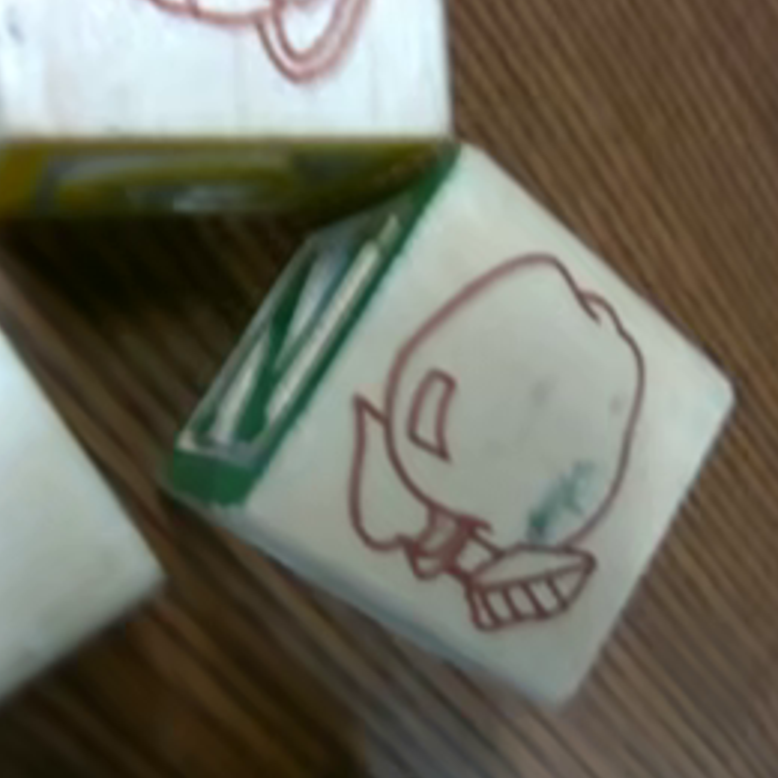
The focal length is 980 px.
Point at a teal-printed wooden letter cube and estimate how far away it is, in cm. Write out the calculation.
Position in the image: (456, 429)
Endpoints: (353, 603), (579, 242)
Size in pixels = sqrt((579 - 353)^2 + (603 - 242)^2) = 426 px
Real size: about 3.0 cm
Distance = focal length * real size / size in pixels = 980 * 3.0 / 426 = 6.9 cm
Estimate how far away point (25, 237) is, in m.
0.08
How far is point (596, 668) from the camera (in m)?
0.11
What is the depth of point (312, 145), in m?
0.06
